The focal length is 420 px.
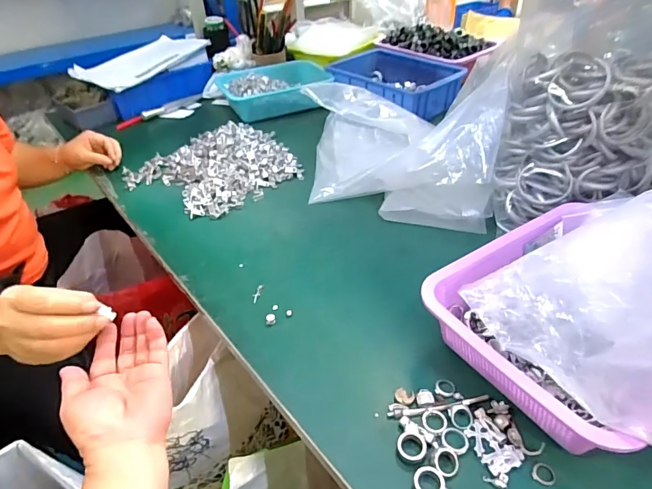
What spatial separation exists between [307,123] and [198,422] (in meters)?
0.682

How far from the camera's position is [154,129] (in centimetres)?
104.0

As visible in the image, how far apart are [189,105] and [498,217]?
838 millimetres

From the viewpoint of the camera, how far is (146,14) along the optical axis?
2.460 meters

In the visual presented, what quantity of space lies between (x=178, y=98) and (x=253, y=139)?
0.379 m

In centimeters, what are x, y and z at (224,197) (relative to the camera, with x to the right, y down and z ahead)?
(-17.5, -8.1, 72.8)

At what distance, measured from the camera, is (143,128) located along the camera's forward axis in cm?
103.4

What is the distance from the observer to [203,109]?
111.1 centimetres

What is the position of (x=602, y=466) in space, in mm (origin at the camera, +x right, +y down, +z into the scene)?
(242, 193, 371)

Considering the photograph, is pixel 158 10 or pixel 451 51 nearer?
pixel 451 51

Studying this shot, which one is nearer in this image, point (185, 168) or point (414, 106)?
point (185, 168)

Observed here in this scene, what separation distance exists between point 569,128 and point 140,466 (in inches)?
23.51

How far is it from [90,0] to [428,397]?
2.746 meters

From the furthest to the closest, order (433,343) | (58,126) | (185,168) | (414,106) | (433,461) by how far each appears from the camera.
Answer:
(58,126) > (414,106) > (185,168) > (433,343) > (433,461)

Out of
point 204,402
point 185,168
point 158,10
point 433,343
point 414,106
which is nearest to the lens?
point 433,343

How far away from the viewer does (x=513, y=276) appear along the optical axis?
1.477 ft

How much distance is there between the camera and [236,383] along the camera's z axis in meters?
0.604

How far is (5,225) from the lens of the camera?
0.724 m

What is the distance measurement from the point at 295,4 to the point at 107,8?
1.662 metres

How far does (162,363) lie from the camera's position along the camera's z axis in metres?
0.387

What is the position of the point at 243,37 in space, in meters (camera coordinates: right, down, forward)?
(-0.216, -0.538, 1.109)

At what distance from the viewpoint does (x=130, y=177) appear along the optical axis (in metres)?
0.806

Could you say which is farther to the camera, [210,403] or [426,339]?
[210,403]
